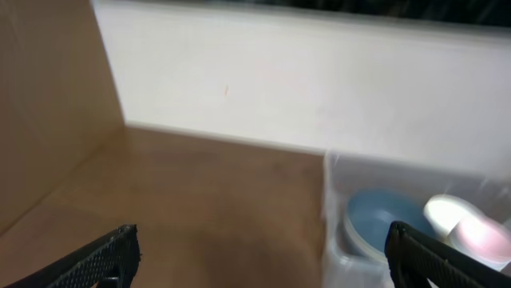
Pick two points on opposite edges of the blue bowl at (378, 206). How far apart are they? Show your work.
Actual span ≈ 16.5 cm
Edges: (345, 239), (417, 205)
Span in the image = √((417 − 345)² + (239 − 205)²) = 80 px
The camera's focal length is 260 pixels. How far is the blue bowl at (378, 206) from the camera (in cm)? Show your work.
Distance from the camera = focal length × actual span / span in the image = 260 × 16.5 / 80 = 53.6 cm
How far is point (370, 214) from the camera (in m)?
0.561
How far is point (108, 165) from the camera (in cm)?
71.5
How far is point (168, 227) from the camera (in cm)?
56.6
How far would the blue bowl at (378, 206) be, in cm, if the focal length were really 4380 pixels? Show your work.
Distance from the camera = focal length × actual span / span in the image = 4380 × 16.5 / 80 = 903.4 cm
